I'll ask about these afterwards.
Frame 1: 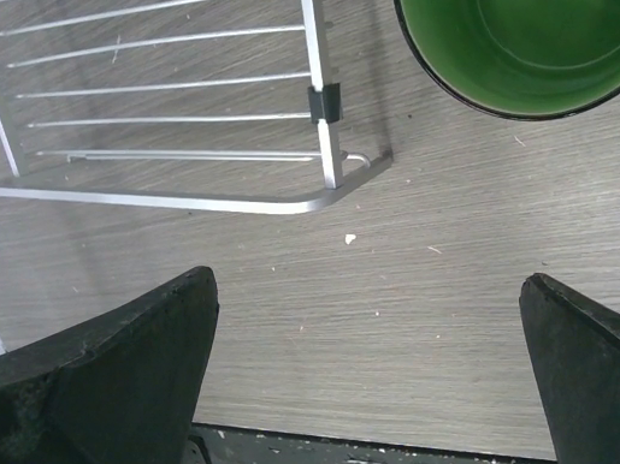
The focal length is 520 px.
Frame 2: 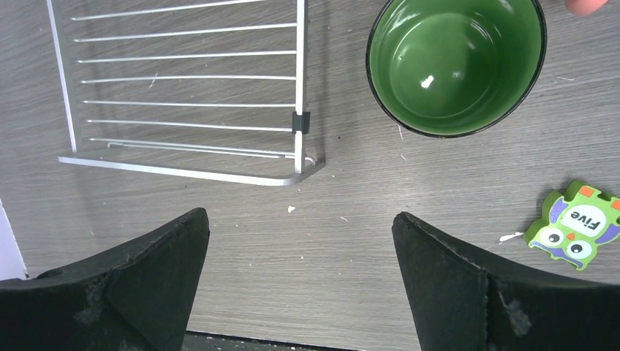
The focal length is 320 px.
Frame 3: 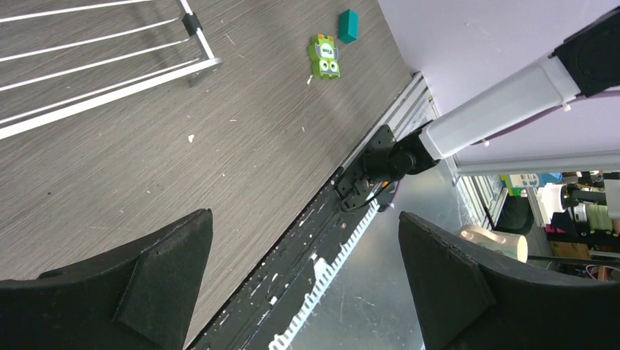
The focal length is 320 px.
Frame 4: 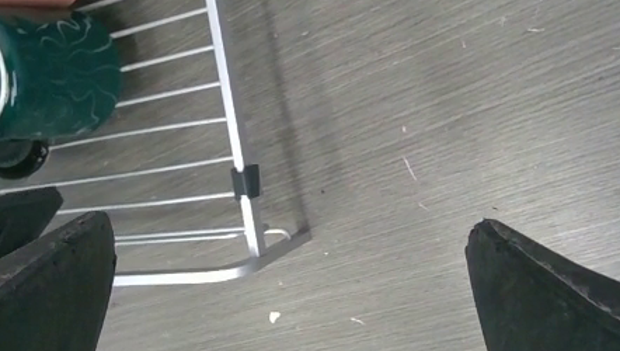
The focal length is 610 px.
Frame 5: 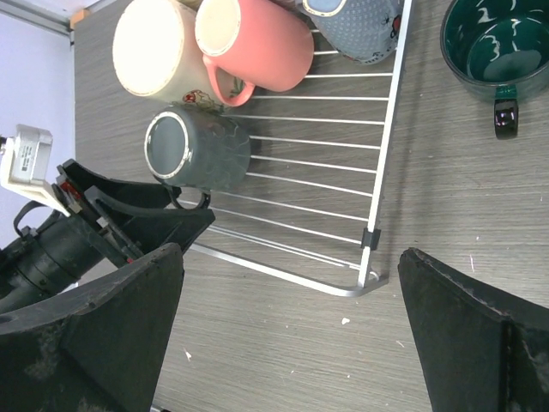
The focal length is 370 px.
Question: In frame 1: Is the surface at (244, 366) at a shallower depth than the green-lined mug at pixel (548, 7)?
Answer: no

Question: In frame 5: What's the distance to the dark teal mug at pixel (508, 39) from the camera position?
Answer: about 12.6 inches

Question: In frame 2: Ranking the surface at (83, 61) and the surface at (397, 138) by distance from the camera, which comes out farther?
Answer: the surface at (83, 61)

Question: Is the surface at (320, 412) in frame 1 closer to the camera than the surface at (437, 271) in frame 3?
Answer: no

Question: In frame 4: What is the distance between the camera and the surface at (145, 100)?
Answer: about 17.9 inches

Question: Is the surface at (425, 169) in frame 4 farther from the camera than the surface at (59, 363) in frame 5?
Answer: yes

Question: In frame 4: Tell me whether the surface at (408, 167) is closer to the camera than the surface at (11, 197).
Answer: no

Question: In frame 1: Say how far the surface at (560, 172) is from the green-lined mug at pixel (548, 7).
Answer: about 3.6 inches

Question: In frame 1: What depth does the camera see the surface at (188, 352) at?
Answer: about 5.1 inches

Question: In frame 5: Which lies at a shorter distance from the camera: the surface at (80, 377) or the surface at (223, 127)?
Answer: the surface at (80, 377)

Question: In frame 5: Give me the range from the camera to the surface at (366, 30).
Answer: about 12.1 inches

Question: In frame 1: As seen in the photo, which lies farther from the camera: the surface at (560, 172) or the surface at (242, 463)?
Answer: the surface at (242, 463)

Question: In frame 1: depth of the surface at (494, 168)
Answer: about 12.0 inches

